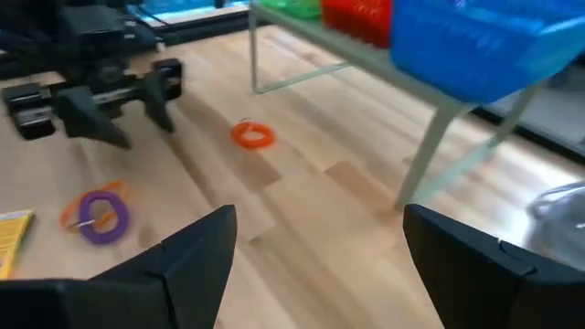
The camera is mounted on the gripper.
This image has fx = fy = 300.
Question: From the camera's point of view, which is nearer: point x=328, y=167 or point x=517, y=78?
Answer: Point x=517, y=78

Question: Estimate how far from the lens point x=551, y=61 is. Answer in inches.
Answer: 8.2 inches

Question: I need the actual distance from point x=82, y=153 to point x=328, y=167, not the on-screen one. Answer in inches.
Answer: 12.0 inches

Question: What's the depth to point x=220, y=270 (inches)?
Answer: 3.5 inches

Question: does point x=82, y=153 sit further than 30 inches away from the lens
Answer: No

